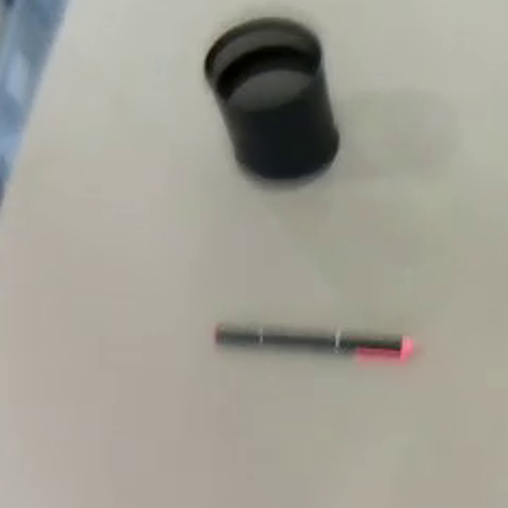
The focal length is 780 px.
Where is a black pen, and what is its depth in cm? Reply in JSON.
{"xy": [330, 343], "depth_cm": 51.8}
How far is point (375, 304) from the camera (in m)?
0.534
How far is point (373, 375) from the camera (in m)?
0.513
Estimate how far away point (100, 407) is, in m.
0.528
